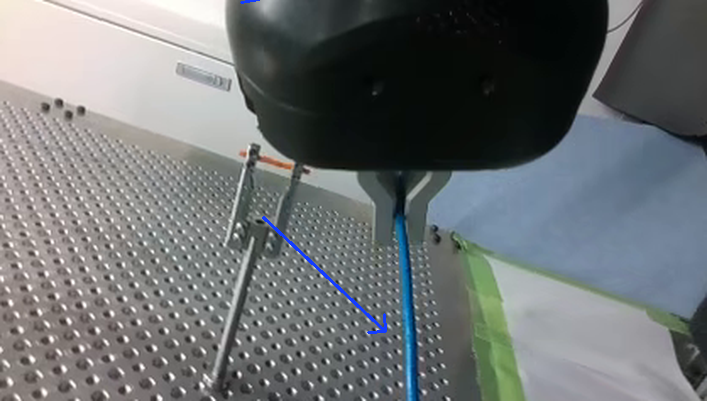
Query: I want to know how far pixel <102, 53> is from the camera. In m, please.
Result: 1.118 metres
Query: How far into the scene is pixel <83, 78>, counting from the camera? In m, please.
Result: 1.141 metres
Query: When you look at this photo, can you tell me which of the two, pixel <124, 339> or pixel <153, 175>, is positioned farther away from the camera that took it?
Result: pixel <153, 175>
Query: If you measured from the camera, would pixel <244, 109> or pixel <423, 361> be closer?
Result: pixel <423, 361>
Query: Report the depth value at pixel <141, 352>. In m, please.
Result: 0.348 metres
